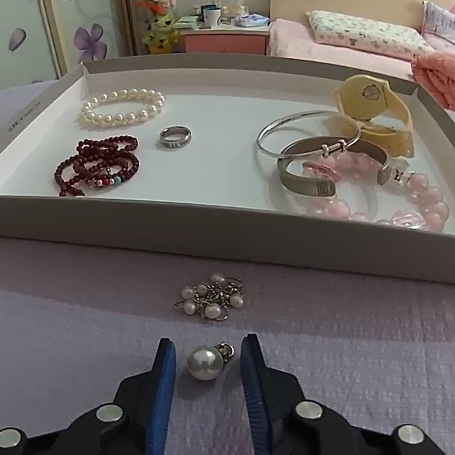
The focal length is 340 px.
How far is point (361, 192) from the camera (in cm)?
18.4
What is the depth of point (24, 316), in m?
0.14
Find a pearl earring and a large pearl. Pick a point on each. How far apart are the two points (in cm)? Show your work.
Pearl earring: at (210, 299), depth ≈ 14.3 cm
Large pearl: at (204, 363), depth ≈ 11.9 cm
Gap across the image ≈ 2.1 cm
Depth gap = 14.3 - 11.9 = 2.4 cm
Straight-line distance = √(gap across the image² + depth gap²) = √(2.1² + 2.4²) = 3.2 cm
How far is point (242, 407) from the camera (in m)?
0.12
